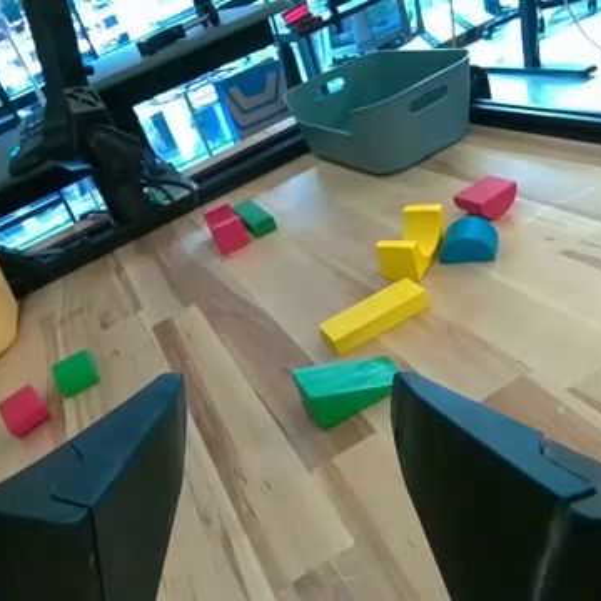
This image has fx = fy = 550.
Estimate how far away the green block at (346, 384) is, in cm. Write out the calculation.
True size ≈ 3.0 cm
Edge pixels: (344, 363), (351, 414)
Size in pixels = √((351 - 344)² + (414 - 363)²) = 51 px
Depth = focal length · true size / size in pixels = 550 · 3.0 / 51 = 32.4 cm
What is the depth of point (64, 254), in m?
0.655
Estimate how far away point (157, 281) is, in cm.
55.2
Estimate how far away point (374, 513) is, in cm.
25.8
